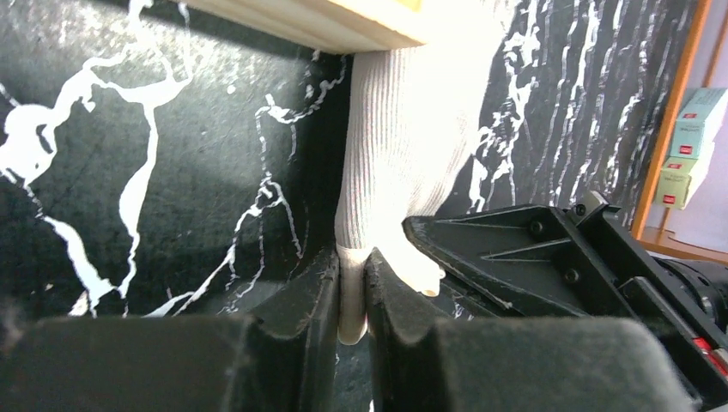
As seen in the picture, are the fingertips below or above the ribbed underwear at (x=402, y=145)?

below

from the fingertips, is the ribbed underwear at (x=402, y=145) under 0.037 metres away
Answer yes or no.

no

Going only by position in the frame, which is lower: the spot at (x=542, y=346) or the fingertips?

the spot at (x=542, y=346)

